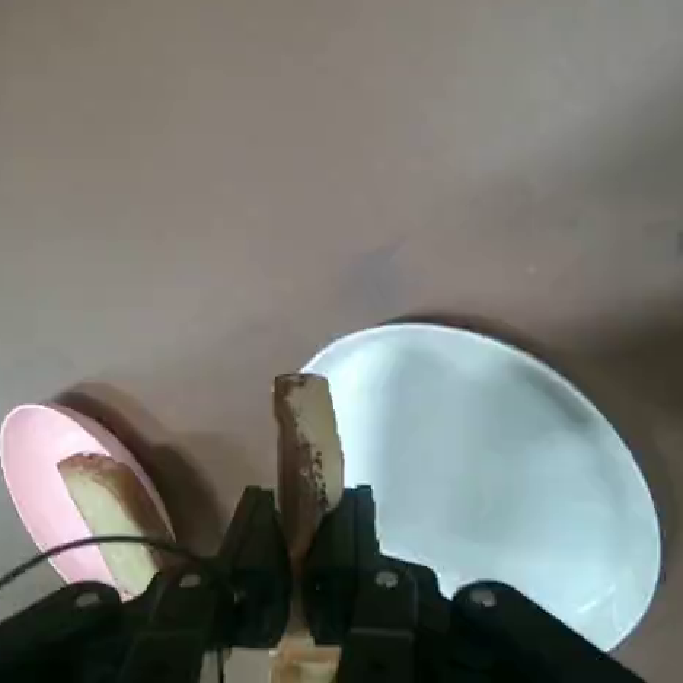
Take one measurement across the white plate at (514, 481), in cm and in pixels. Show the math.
Actual size ≈ 17.5 cm
Opposite edges: (316, 355), (654, 589)
Size in the image = √((654 - 316)² + (589 - 355)²) = 411 px
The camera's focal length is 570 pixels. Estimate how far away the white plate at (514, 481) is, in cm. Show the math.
Depth = focal length · actual size / size in the image = 570 · 17.5 / 411 = 24.3 cm
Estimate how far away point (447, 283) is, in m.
0.246
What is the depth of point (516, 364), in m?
0.229
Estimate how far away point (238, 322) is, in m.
0.319
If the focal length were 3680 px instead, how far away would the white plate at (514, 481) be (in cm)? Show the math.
Depth = focal length · actual size / size in the image = 3680 · 17.5 / 411 = 156.7 cm
